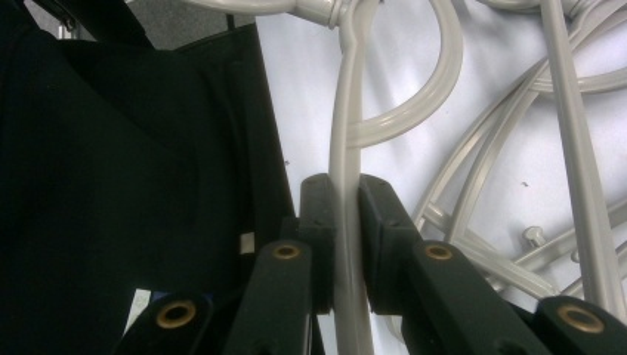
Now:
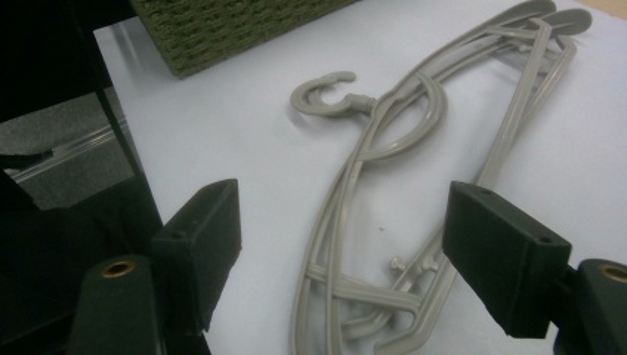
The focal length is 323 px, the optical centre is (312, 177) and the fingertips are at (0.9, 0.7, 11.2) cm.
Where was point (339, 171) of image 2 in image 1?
[501, 94]
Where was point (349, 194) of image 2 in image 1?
[506, 132]
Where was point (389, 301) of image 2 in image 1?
[511, 274]
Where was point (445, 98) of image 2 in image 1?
out of view
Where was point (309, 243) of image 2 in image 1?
[436, 177]
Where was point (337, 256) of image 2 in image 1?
[468, 207]
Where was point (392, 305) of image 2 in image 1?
[512, 281]
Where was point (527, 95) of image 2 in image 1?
out of view
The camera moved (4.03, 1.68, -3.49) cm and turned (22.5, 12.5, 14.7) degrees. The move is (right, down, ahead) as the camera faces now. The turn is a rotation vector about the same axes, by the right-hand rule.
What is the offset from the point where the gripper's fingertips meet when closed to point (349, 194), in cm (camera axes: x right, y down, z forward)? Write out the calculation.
In image 1: (506, 132)
Lens distortion: small
With the camera's turn undone = (506, 132) rotated by (-22.5, -12.5, -14.7) degrees = (420, 223)
Shift in x = 420 - 349 = 71 px
Pixels from centre = 420 - 312 = 108 px
Depth = (focal length × move right - pixels from centre × move ahead) / shift = (323 × 4.03 - 108 × (-3.49)) / 71 = (1301.69 - (-376.92)) / 71 = 1678.61 / 71 = 23.6 cm
Right of the camera = (x - centre x) × depth / focal length = (349 - 312) × 23.6 / 323 = 2.7 cm
Down from the camera = (y - centre y) × depth / focal length = (194 - 177) × 23.6 / 323 = 1.2 cm
From the fingertips = (right, down, depth) - fingertips = (2.7, 1.2, 23.6) - (0.9, 0.7, 11.2) = (1.8, 0.5, 12.4) cm
If I closed now, would that point be between the fingertips? no
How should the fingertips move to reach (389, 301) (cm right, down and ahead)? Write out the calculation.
In image 1: (511, 274)
Lens distortion: small
With the camera's turn undone = (511, 274) rotated by (-22.5, -12.5, -14.7) degrees = (484, 361)
Shift in x = 484 - 389 = 95 px
Pixels from centre = 484 - 312 = 172 px
Depth = (focal length × move right - pixels from centre × move ahead) / shift = (323 × 4.03 - 172 × (-3.49)) / 95 = (1301.69 - (-600.28)) / 95 = 1901.97 / 95 = 20.0 cm
Right of the camera = (x - centre x) × depth / focal length = (389 - 312) × 20.0 / 323 = 4.8 cm
Down from the camera = (y - centre y) × depth / focal length = (301 - 177) × 20.0 / 323 = 7.7 cm
From the fingertips = (right, down, depth) - fingertips = (4.8, 7.7, 20.0) - (0.9, 0.7, 11.2) = (3.9, 7.0, 8.8) cm
If I closed now, would that point be between the fingertips? no
